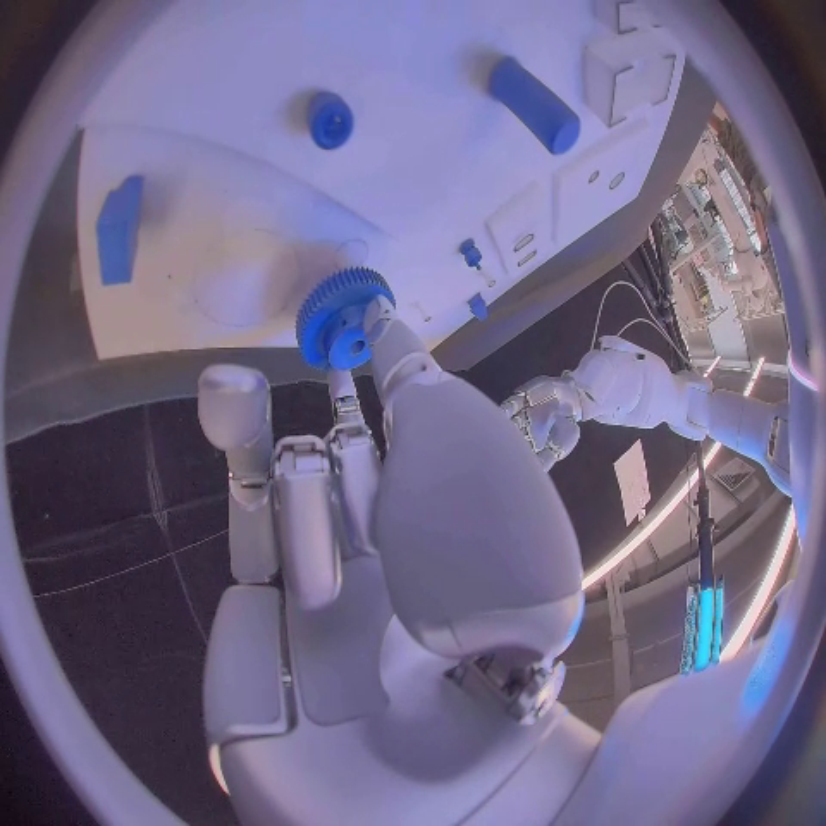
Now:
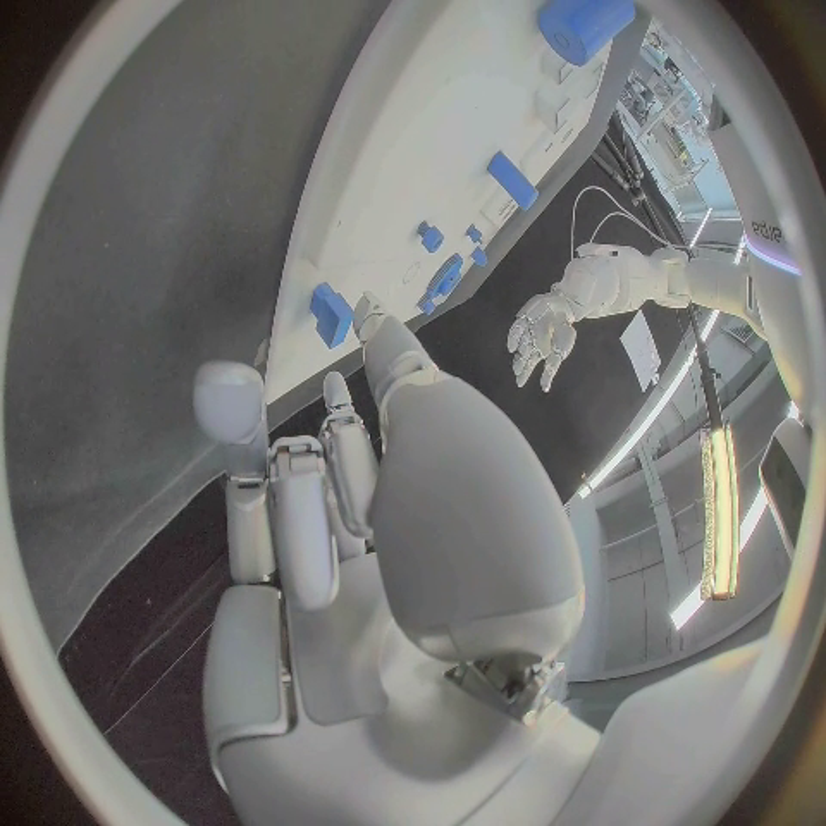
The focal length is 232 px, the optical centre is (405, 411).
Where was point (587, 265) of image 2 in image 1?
[610, 357]
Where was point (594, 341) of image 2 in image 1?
[586, 458]
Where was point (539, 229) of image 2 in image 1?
[554, 323]
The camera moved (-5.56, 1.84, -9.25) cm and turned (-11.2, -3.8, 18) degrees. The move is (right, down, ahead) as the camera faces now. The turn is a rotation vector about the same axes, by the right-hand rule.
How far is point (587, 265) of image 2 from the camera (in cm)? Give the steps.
In image 1: (610, 357)
Lens distortion: too large to triangulate
Depth ≈ 27.4 cm
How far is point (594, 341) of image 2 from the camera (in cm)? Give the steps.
In image 1: (586, 458)
Lens distortion: too large to triangulate
Depth ≈ 90.5 cm
